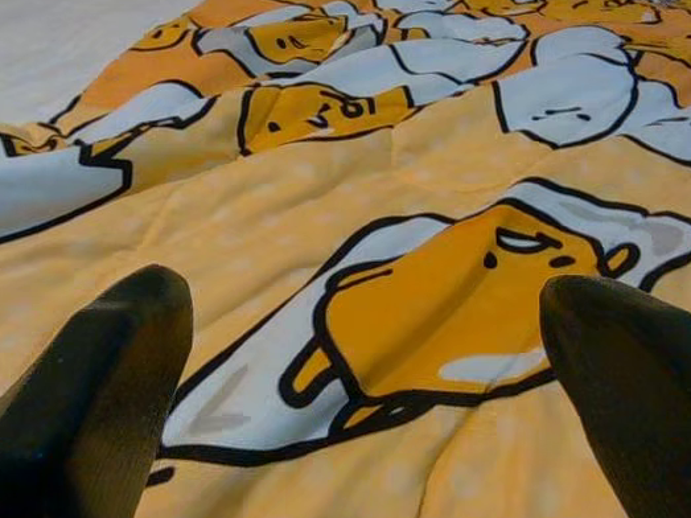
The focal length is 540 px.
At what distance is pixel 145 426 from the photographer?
3.12 inches

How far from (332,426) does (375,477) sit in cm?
2.4

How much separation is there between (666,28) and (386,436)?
58.8cm

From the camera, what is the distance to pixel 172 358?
0.09 m

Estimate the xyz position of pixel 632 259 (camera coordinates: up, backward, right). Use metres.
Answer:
(0.000, -0.268, 0.142)

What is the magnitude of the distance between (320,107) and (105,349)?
0.36 metres

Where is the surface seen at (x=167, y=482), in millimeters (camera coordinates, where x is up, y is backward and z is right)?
(-75, -179, -60)

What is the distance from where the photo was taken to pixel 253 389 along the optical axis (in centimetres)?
20.3

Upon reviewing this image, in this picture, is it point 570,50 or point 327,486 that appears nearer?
point 327,486

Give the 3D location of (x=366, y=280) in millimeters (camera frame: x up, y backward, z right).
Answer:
(-10, -247, 9)

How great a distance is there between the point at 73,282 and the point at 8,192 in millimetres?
65

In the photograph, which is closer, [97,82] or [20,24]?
[97,82]

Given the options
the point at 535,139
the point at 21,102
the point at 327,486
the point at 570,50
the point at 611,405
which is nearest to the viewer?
the point at 611,405

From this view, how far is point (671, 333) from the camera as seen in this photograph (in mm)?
74

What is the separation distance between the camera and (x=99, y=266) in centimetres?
25.1

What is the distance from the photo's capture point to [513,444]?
0.654ft

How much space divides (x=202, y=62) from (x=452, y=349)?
0.34m

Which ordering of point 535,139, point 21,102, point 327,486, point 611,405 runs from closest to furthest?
point 611,405
point 327,486
point 535,139
point 21,102

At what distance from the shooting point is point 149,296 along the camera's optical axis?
8.6 centimetres

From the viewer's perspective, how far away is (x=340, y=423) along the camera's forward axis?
0.20 metres

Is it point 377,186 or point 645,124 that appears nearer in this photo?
point 377,186

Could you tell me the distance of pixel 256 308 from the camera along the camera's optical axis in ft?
0.77

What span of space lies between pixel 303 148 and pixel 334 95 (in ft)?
0.32
